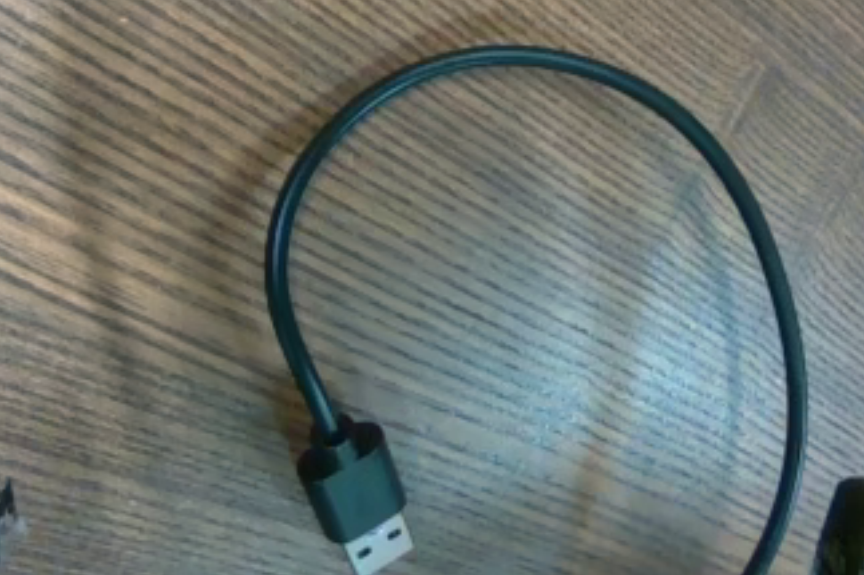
(1) Looking at the plug at <349, 472>, how wide is it?
Solution: 15 millimeters
(2) The plug at <349, 472> — depth?
Solution: 142 millimeters
